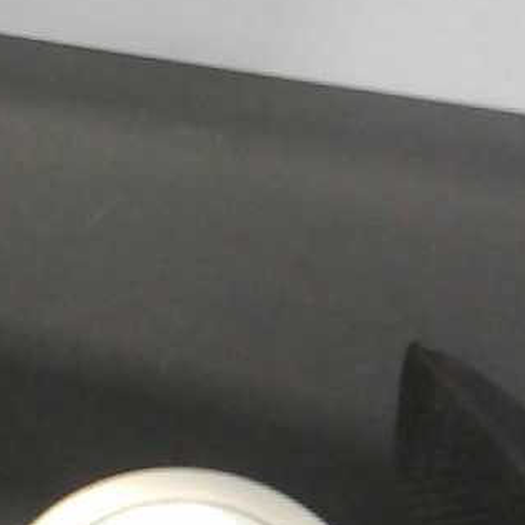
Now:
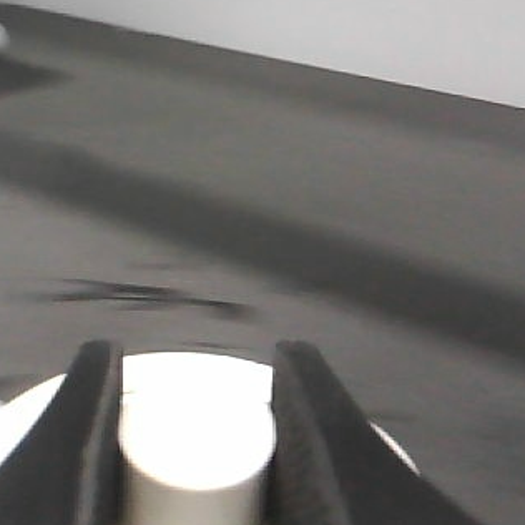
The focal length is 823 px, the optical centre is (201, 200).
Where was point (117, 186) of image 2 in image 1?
out of view
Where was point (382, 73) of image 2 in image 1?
[95, 39]
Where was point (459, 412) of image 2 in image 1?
out of view
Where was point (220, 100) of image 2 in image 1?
out of view
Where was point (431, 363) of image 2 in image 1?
out of view
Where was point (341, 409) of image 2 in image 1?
on the gripper
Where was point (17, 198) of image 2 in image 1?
out of view
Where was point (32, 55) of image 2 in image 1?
out of view
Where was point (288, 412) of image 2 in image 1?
on the gripper
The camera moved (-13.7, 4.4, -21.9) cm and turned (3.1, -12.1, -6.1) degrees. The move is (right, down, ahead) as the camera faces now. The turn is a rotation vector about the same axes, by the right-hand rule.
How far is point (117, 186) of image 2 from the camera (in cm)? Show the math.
Match in image 1: out of view, so can't triangulate
Estimated depth ≈ 66.5 cm
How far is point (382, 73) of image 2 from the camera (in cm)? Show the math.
Match in image 1: (95, 39)
Lens distortion: small
Without the rotation = (95, 39) rotated by (-3.1, 12.1, 6.1) degrees = (285, 84)
Shift in x = 285 − 382 = -97 px
Pixels from centre = 285 − 201 = 84 px
Depth = (focal length × move right − pixels from centre × move ahead) / shift = (823 × (-13.7) − 84 × (-21.9)) / (-97) = (-11275.1 − (-1839.6)) / (-97) = -9435.5 / (-97) = 97.3 cm
